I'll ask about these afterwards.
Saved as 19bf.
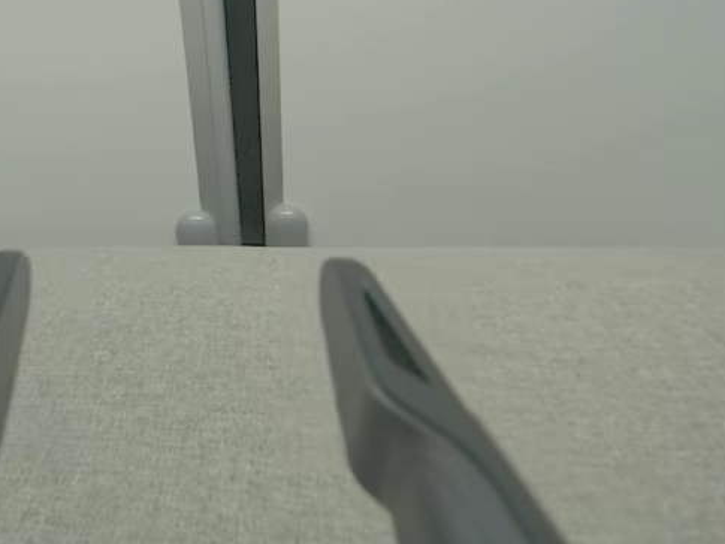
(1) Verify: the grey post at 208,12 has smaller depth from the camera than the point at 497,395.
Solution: no
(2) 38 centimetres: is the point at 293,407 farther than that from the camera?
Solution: no
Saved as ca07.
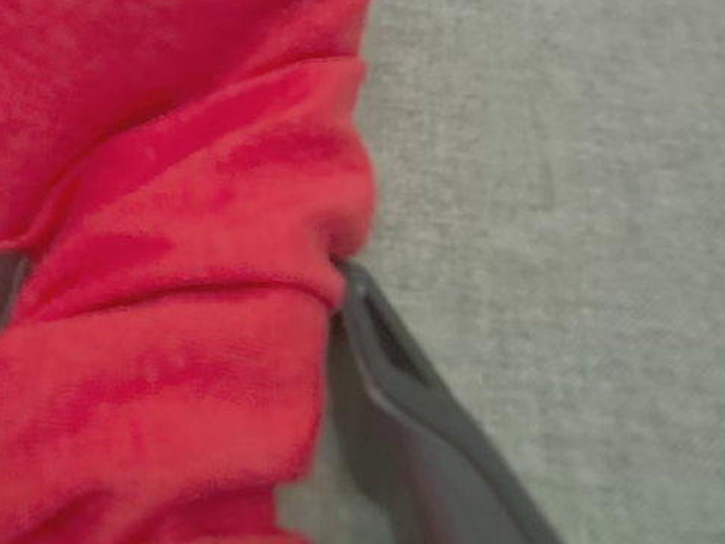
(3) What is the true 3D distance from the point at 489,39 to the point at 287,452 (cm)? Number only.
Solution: 8.7
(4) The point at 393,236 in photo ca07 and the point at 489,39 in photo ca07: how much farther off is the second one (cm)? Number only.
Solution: 2.5
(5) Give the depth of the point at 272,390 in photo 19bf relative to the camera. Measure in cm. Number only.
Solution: 25.4
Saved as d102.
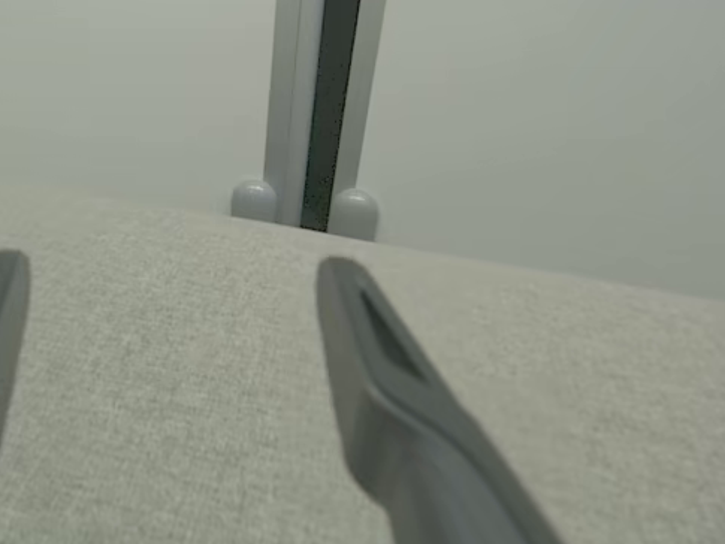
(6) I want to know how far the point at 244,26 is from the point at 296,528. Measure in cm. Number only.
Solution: 45.9
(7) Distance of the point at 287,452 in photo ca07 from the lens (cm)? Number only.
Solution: 7.8
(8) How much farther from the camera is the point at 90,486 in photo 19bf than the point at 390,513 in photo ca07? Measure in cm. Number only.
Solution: 12.6
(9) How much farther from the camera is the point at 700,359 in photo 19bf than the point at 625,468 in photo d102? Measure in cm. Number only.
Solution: 7.6
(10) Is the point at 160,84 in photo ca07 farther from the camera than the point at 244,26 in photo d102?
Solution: no
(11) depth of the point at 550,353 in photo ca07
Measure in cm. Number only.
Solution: 10.5
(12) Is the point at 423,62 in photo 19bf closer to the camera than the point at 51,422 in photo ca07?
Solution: no
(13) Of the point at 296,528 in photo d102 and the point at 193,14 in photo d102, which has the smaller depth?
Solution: point at 296,528 in photo d102
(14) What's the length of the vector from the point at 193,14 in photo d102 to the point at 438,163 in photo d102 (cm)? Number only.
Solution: 22.5
